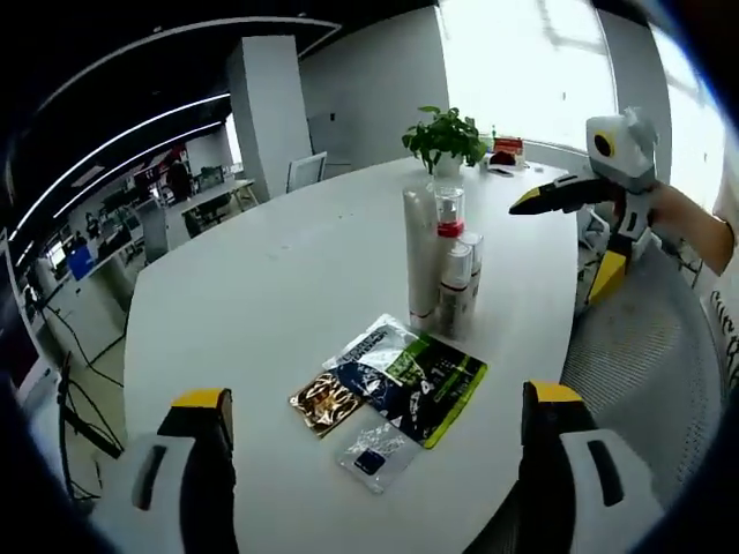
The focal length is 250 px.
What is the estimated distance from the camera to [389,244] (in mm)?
516

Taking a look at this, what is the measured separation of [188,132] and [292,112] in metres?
3.682

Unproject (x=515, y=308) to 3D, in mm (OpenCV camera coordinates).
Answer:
(204, 47, 313)

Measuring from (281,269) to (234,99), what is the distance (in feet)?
9.771

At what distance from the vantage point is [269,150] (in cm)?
230.0

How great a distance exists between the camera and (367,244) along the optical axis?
20.78 inches

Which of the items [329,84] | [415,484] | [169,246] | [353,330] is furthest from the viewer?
[329,84]

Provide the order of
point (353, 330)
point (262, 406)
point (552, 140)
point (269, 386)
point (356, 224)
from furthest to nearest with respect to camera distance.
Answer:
point (552, 140) → point (356, 224) → point (353, 330) → point (269, 386) → point (262, 406)

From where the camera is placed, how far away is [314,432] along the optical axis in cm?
20.7

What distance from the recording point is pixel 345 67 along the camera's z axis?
7.448 ft

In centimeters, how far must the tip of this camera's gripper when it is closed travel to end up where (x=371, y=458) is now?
13.2

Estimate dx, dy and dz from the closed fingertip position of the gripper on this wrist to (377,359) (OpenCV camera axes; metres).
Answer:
(0.004, 0.047, 0.153)

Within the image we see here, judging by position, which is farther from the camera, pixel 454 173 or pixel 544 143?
pixel 544 143

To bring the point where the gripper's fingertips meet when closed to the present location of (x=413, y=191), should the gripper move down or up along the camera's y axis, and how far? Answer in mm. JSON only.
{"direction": "up", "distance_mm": 125}

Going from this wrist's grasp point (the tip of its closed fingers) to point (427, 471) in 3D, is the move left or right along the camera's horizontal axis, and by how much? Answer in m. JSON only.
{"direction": "right", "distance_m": 0.049}

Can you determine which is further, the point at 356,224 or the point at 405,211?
the point at 356,224

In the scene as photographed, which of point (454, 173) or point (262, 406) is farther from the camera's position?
point (454, 173)

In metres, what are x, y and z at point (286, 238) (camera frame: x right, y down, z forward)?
(-0.235, -0.102, 0.615)

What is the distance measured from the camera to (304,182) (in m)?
1.290

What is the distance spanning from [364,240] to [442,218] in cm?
30.0

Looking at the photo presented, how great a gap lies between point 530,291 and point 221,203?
327.8 cm

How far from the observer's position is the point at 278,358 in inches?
11.55

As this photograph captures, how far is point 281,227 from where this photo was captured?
69.6 cm

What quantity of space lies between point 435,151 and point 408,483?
1.084 meters

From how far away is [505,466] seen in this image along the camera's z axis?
149 millimetres

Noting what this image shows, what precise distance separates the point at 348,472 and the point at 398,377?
0.389ft

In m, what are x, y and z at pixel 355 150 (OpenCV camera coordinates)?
(-0.270, -1.662, 2.915)
